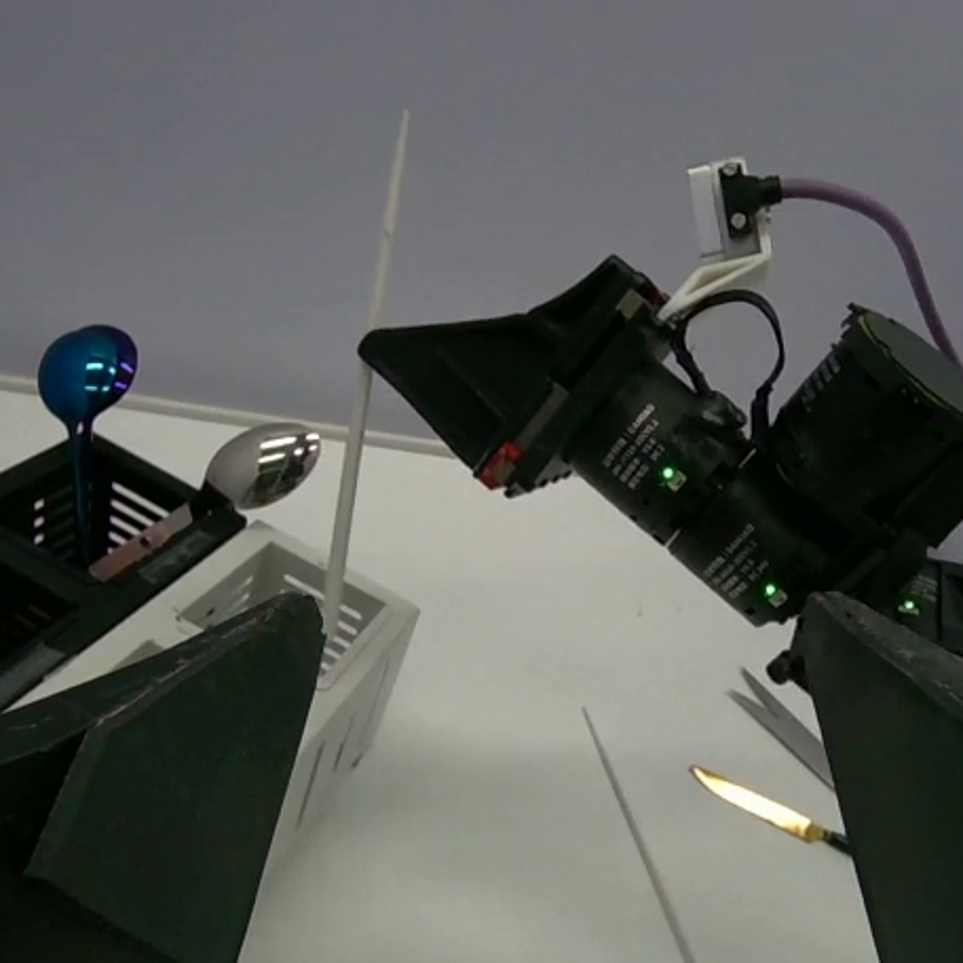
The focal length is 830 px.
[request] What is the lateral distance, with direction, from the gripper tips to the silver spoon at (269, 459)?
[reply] left: 171 millimetres
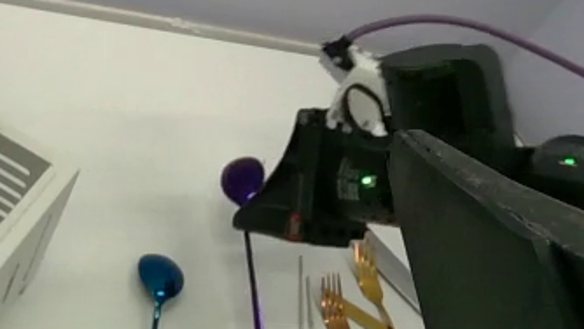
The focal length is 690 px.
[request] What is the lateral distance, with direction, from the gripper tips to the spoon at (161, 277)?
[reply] left: 36 millimetres
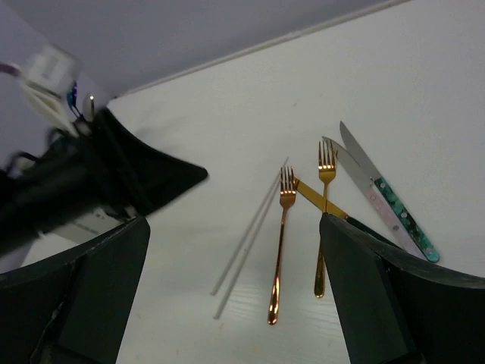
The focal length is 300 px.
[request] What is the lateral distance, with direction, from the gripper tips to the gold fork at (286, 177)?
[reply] right: 70 millimetres
